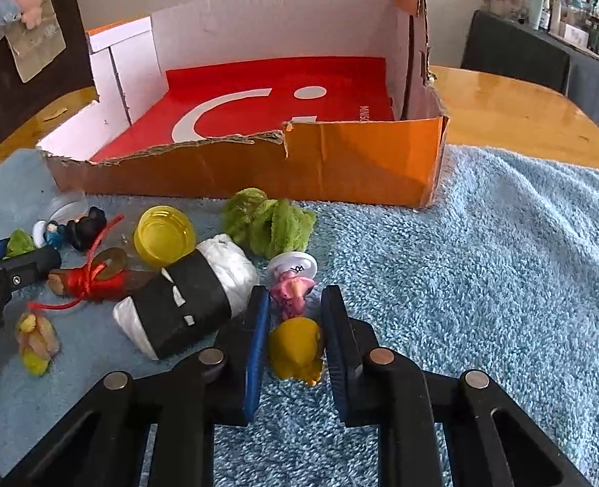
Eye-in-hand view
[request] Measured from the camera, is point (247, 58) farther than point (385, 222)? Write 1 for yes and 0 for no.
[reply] 1
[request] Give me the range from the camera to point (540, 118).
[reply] 260 mm.
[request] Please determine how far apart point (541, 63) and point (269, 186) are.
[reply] 869 mm.
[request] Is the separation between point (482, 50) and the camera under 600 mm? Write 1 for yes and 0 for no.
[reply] 0
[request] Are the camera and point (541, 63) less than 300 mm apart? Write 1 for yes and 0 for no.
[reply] 0
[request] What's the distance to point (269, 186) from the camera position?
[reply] 166 mm.
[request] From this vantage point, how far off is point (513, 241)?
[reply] 142 mm.
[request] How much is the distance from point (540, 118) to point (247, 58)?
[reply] 345 mm.
